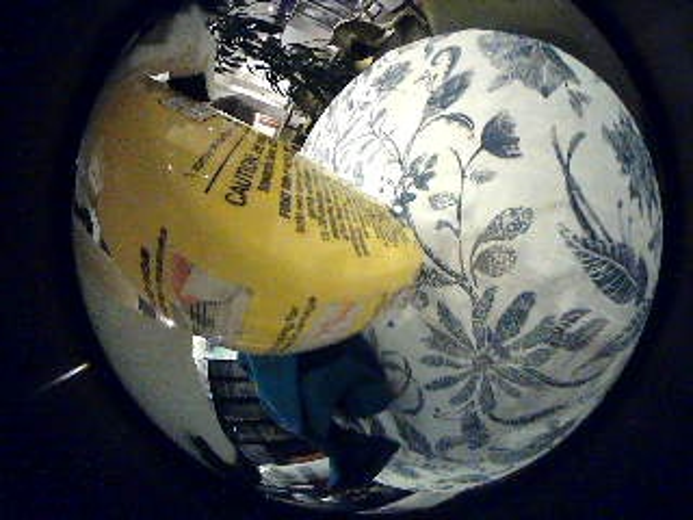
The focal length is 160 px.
Input: For this image, determine the depth of pixel (388,191). Tell me briefly.
Output: The camera sees pixel (388,191) at a depth of 6.4 inches.
Input: At what distance from the camera does pixel (442,306) appear? Tell me briefly.
Output: From where the picture was taken, pixel (442,306) is about 4.0 inches away.
Input: Please tell me the depth of pixel (377,330) as seen from the camera. Tell me briefly.
Output: The camera is separated from pixel (377,330) by 5.5 inches.
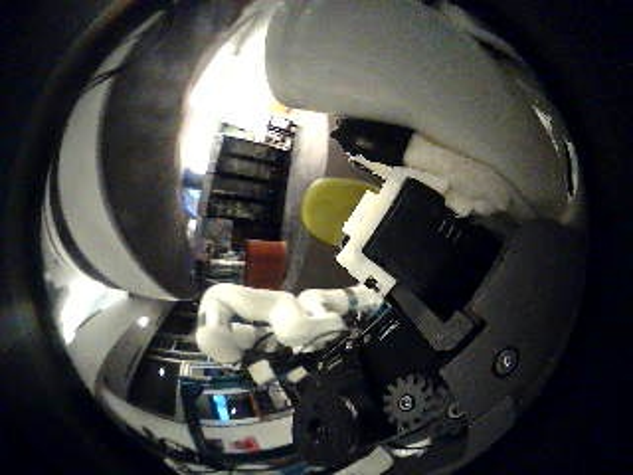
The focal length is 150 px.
Input: For this image, determine the depth of pixel (246,232). Tell me briefly.
Output: The camera sees pixel (246,232) at a depth of 140.4 inches.
Input: At what distance from the camera does pixel (244,139) appear? Tell me briefly.
Output: From where the picture was taken, pixel (244,139) is about 119.4 inches away.
Input: Please tell me the depth of pixel (200,175) as seen from the camera. Tell me briefly.
Output: The camera is separated from pixel (200,175) by 115.7 inches.
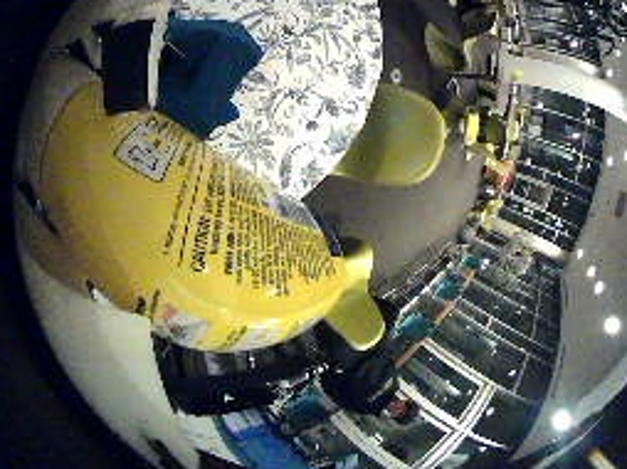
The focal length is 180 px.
Input: For this image, determine the depth of pixel (425,344). Tell me briefly.
Output: The camera sees pixel (425,344) at a depth of 117.7 inches.
Input: At what distance from the camera does pixel (324,169) appear? Tell me briefly.
Output: From where the picture was taken, pixel (324,169) is about 19.1 inches away.
Input: Please tell me the depth of pixel (280,55) as seen from the camera. Tell me briefly.
Output: The camera is separated from pixel (280,55) by 11.1 inches.
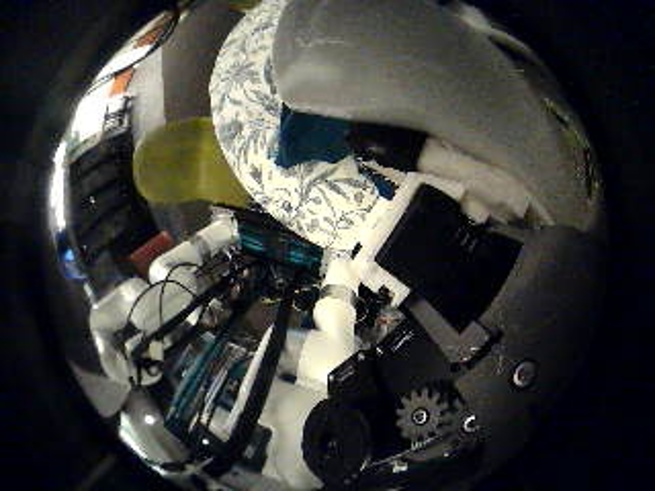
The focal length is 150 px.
Input: For this image, determine the depth of pixel (295,121). Tell me briefly.
Output: The camera sees pixel (295,121) at a depth of 7.9 inches.
Input: At what distance from the camera does pixel (287,383) appear? Tell me briefly.
Output: From where the picture was taken, pixel (287,383) is about 8.2 inches away.
Input: Please tell me the depth of pixel (342,289) as seen from the camera. Tell me briefly.
Output: The camera is separated from pixel (342,289) by 14.2 inches.
